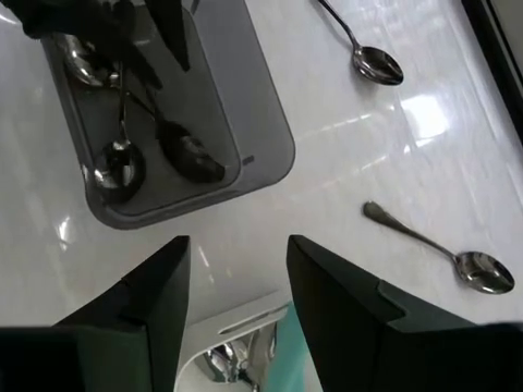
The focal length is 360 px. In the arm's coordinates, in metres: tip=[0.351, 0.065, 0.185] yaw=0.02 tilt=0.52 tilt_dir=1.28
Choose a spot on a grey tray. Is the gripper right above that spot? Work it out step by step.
Grey tray: pixel (219, 98)
Spot straight below the gripper: (187, 249)
Gap right in the picture ≈ 0.028 m
Gap up in the picture ≈ 0.132 m
Picture right, in the arm's axes = (cos(yaw), sin(yaw)) = (cos(0.02), sin(0.02)) = (1.000, 0.020)
Picture up, in the arm's axes = (-sin(yaw), cos(yaw)) = (-0.020, 1.000)
Move = gap right × picture right + gap up × picture up = 0.028 × (1.000, 0.020) + 0.132 × (-0.020, 1.000) = (0.025, 0.133) m
Target = tip + move = (0.351, 0.065) + (0.025, 0.133) = (0.376, 0.198) m
Length of the move = √(0.025² + 0.133²) = 0.135 m
Lined up (within 0.02 m)? 0.135 ≥ 0.02, so no
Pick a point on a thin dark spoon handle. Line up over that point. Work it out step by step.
Thin dark spoon handle: pixel (376, 213)
Spot straight below the gripper: (187, 249)
Gap right in the picture ≈ 0.184 m
Gap up in the picture ≈ 0.033 m
Picture right, in the arm's axes = (cos(yaw), sin(yaw)) = (cos(0.02), sin(0.02)) = (1.000, 0.020)
Picture up, in the arm's axes = (-sin(yaw), cos(yaw)) = (-0.020, 1.000)
Move = gap right × picture right + gap up × picture up = 0.184 × (1.000, 0.020) + 0.033 × (-0.020, 1.000) = (0.183, 0.037) m
Target = tip + move = (0.351, 0.065) + (0.183, 0.037) = (0.534, 0.102) m
Length of the move = √(0.183² + 0.037²) = 0.187 m
Already lined up (within 0.02 m)? 0.187 ≥ 0.02, so no
